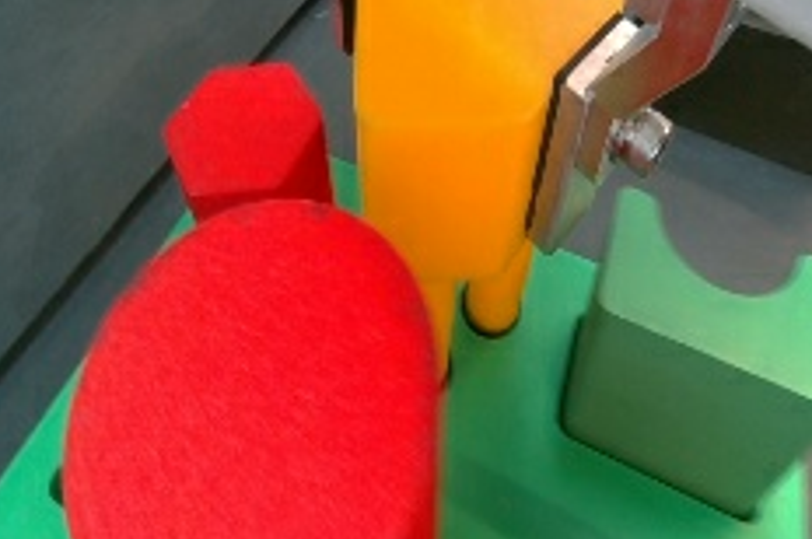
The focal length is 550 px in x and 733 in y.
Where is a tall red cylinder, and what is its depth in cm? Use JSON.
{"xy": [250, 470], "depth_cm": 6.6}
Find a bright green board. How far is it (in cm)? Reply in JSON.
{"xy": [526, 505], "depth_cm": 16.4}
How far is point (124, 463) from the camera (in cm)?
6.6
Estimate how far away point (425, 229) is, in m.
0.12
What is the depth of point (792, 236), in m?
0.28
